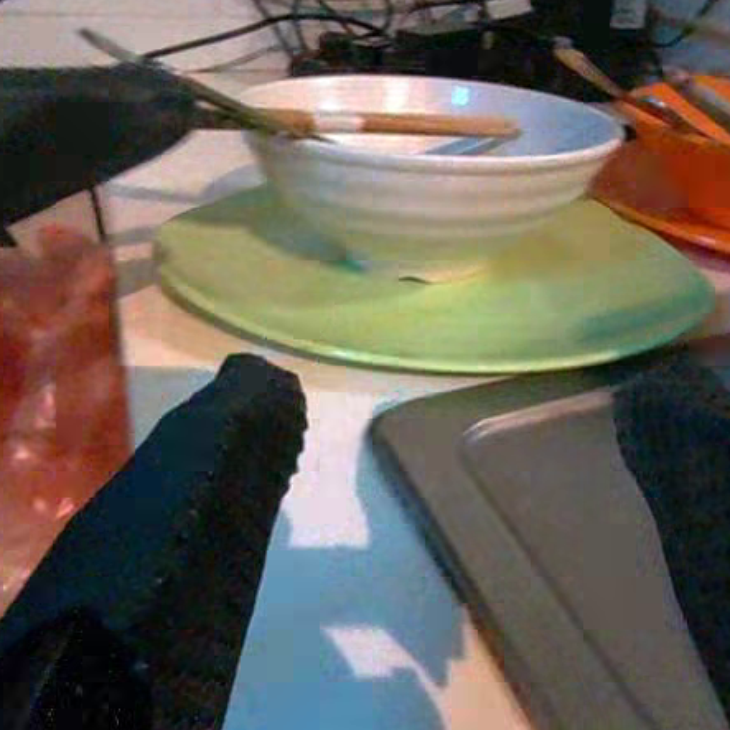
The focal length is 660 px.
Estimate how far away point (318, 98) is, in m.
0.32
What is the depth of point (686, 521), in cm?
8.3
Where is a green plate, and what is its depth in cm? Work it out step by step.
Pixel: (592, 290)
Opposite edges: (159, 273), (712, 293)
Apparent size = √((712 - 159)² + (293 - 273)²) = 553 px
Real size ≈ 21.7 cm
Depth = focal length × real size / apparent size = 660 × 21.7 / 553 = 25.9 cm
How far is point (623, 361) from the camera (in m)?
0.23
